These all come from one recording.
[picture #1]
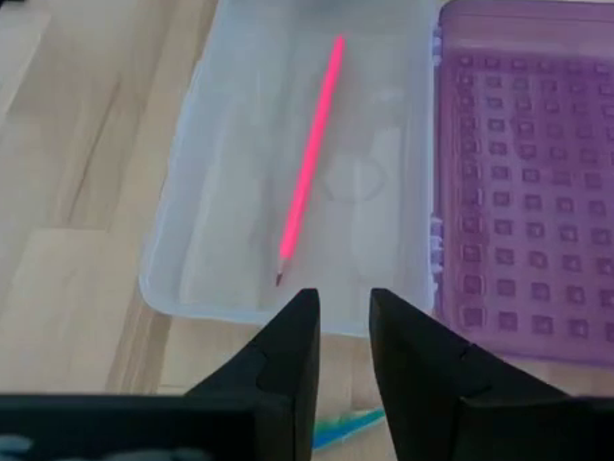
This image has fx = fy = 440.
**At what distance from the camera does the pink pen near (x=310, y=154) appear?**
approx. 260 mm

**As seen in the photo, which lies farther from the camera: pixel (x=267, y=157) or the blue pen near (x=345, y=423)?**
pixel (x=267, y=157)

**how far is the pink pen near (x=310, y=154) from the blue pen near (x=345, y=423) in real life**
approx. 147 mm

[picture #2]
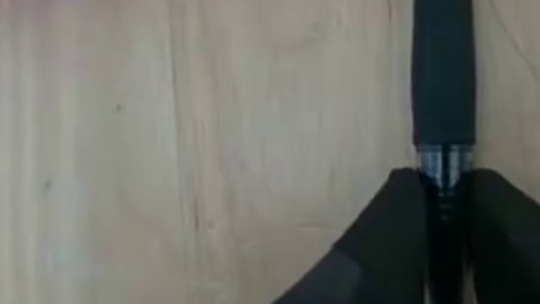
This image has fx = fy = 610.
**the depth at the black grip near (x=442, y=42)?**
approx. 94 mm

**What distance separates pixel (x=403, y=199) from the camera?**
approx. 90 mm

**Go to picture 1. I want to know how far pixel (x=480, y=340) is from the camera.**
approx. 213 mm

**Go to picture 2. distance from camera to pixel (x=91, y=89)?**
approx. 122 mm

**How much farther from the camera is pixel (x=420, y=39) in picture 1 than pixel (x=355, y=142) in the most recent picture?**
160 mm

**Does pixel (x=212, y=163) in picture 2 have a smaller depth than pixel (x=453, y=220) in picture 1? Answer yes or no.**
yes

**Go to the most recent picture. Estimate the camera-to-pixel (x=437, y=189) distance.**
approx. 95 mm

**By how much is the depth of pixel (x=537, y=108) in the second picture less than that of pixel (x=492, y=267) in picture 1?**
135 mm

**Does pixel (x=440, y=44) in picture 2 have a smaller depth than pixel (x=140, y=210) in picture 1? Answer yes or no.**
yes

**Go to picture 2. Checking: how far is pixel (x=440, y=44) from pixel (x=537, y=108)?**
approx. 19 mm

